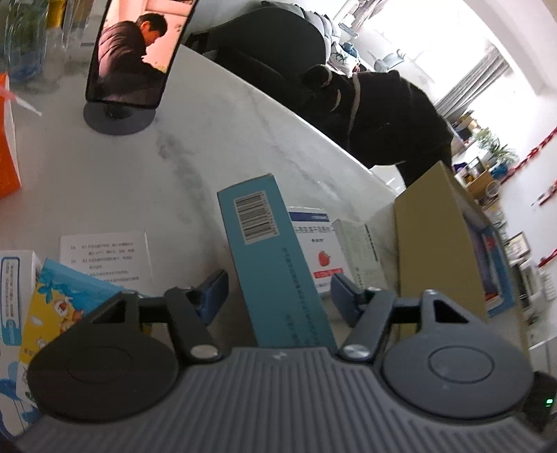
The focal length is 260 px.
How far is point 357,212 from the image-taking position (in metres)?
0.346

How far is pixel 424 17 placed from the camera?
262.5cm

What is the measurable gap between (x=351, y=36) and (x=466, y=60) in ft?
6.690

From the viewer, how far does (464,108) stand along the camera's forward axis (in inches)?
128.68

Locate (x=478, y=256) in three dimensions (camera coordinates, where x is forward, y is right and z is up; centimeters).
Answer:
(33.8, 33.3, -6.3)

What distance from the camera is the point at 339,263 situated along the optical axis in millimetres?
231

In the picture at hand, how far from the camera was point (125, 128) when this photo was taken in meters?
0.218

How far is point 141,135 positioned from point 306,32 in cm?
84.1

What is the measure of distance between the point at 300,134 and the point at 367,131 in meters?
0.538

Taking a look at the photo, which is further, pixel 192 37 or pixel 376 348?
pixel 192 37

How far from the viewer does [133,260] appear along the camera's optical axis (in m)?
0.140

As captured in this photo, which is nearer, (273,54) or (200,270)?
(200,270)

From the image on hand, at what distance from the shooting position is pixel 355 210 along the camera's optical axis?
0.346 meters

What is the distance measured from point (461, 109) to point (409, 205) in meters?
4.489

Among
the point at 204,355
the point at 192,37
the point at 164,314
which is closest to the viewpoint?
the point at 204,355

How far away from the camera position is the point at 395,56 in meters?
3.062

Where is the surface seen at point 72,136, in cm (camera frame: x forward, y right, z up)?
(18.0, -19.9, 7.9)

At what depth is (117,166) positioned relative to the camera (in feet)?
0.638

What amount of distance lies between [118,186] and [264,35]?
2.901 ft

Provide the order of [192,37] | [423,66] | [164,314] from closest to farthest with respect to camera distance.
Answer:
[164,314] → [192,37] → [423,66]

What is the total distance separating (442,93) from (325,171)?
14.619 ft

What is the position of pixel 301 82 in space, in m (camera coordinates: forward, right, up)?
(0.789, 0.071, 0.460)
